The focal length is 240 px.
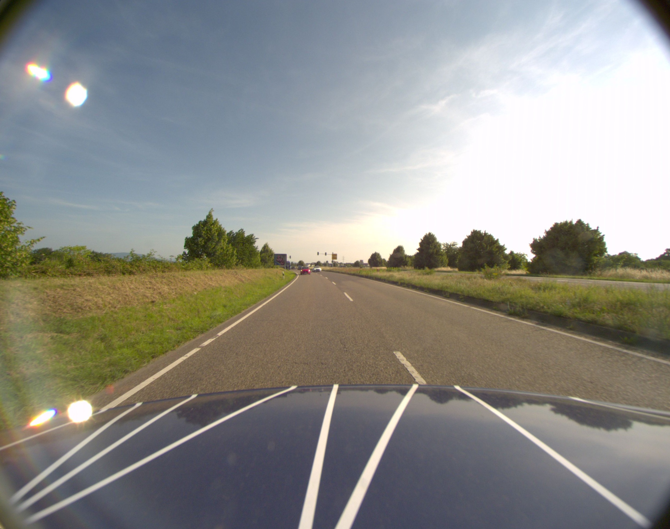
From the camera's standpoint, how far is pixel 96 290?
5710 millimetres

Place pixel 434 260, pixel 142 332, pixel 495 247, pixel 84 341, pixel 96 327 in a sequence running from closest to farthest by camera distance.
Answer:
pixel 84 341
pixel 96 327
pixel 142 332
pixel 495 247
pixel 434 260

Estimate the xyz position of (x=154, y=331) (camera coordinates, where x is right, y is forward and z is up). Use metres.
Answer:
(-4.24, 5.51, -1.49)

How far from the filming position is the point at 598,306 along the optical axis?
5.91 m

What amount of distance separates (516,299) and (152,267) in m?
15.2

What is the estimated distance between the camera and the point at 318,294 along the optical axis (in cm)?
1362

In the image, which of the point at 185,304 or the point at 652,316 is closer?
the point at 652,316

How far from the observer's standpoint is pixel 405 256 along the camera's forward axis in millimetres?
72883

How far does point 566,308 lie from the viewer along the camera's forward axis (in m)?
5.85

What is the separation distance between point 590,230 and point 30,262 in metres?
41.6

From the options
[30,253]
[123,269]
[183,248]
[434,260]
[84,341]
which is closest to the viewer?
[84,341]

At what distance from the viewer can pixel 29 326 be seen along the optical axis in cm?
388

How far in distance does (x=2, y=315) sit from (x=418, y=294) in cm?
1268

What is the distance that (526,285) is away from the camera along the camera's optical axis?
415 inches

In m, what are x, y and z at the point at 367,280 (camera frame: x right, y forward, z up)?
(3.06, 23.14, -1.30)

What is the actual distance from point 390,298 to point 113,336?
9290mm

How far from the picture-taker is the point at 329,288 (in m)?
16.6

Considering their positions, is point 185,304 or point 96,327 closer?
point 96,327

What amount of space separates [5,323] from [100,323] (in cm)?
119

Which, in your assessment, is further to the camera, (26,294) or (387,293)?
(387,293)

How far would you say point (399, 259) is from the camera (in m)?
72.8

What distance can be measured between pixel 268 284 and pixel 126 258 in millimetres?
8673

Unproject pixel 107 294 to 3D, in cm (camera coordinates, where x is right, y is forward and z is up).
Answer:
(-564, 582, -67)
